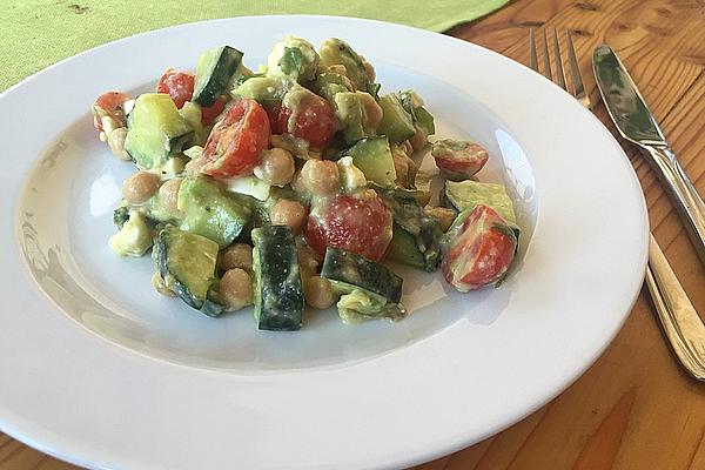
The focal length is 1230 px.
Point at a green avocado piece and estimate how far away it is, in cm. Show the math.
Position in the image: (210, 210)
Edge pixels: (180, 187), (240, 232)
Apparent size = sqrt((240 - 180)^2 + (232 - 187)^2) = 75 px
Physical size: about 2.0 cm
Distance from the camera = focal length * physical size / apparent size = 1230 * 2.0 / 75 = 32.8 cm
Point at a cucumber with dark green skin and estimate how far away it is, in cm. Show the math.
Position in the image: (276, 279)
Edge pixels: (272, 226), (281, 330)
Apparent size = sqrt((281 - 272)^2 + (330 - 226)^2) = 104 px
Physical size: about 2.7 cm
Distance from the camera = focal length * physical size / apparent size = 1230 * 2.7 / 104 = 31.9 cm
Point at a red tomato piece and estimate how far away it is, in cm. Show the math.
Position in the image: (349, 226)
Edge pixels: (306, 225), (390, 228)
Apparent size = sqrt((390 - 306)^2 + (228 - 225)^2) = 84 px
Physical size: about 2.3 cm
Distance from the camera = focal length * physical size / apparent size = 1230 * 2.3 / 84 = 33.7 cm
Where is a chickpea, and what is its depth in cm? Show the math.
Position in the image: (236, 289)
Edge pixels: (235, 309), (236, 268)
Apparent size = sqrt((236 - 235)^2 + (309 - 268)^2) = 41 px
Physical size: about 1.1 cm
Distance from the camera = focal length * physical size / apparent size = 1230 * 1.1 / 41 = 33.0 cm
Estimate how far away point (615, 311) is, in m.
0.301
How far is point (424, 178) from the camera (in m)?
0.374
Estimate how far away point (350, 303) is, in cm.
31.6
